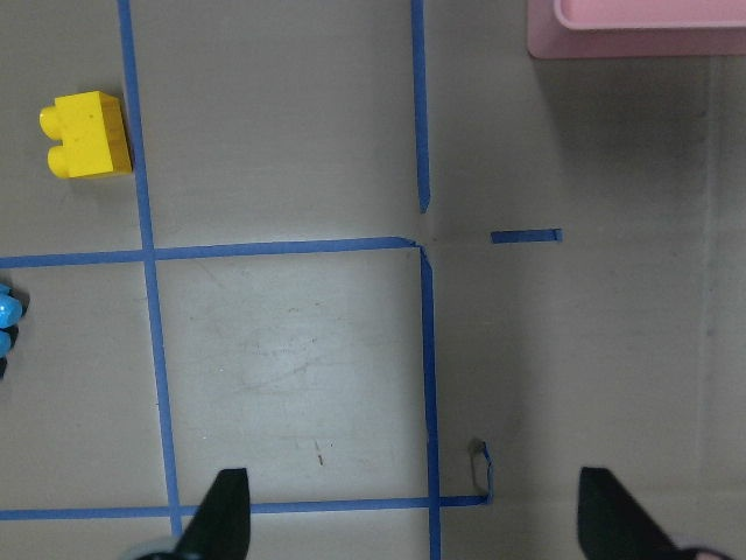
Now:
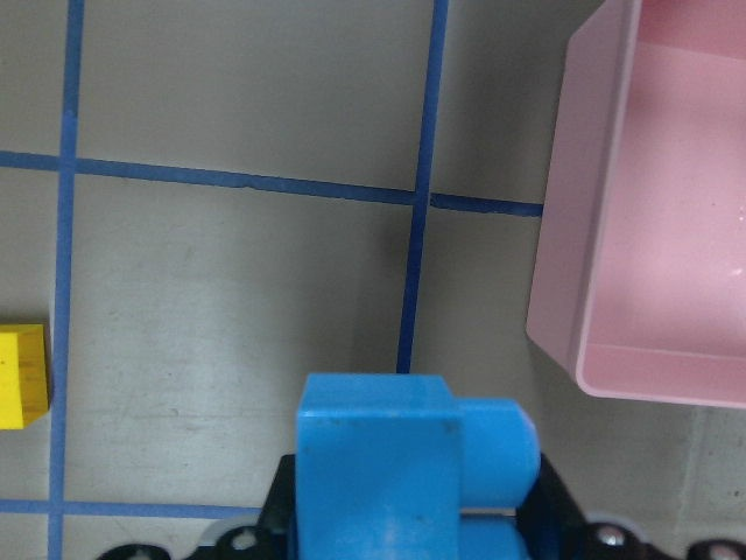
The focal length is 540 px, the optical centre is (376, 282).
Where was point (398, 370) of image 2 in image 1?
[416, 102]
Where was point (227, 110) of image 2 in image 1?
out of view
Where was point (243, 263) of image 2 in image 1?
[270, 21]
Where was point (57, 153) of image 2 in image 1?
out of view
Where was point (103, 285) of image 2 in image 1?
[160, 57]
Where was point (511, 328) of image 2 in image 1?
[516, 49]
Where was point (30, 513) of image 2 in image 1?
[129, 262]
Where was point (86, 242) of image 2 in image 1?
[143, 21]
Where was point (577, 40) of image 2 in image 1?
out of view
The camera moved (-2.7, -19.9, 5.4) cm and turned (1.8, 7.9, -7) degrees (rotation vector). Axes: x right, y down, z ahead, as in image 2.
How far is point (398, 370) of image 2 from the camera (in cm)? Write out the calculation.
In image 1: (416, 102)
Lens distortion: small
Without the rotation = (416, 102) rotated by (-1.8, -7.9, 7) degrees = (362, 123)
Shift in y = 123 - 370 = -247 px
Pixels from centre = 123 - 282 = -159 px
Depth = (focal length * move down - pixels from centre * move ahead) / shift = (540 * (-19.9) - (-159) * 5.4) / (-247) = (-10746 - (-858.6)) / (-247) = -9887.4 / (-247) = 40.0 cm
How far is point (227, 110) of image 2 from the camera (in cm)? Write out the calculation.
In image 1: out of view, so can't triangulate
Depth by eye ≈ 36.9 cm
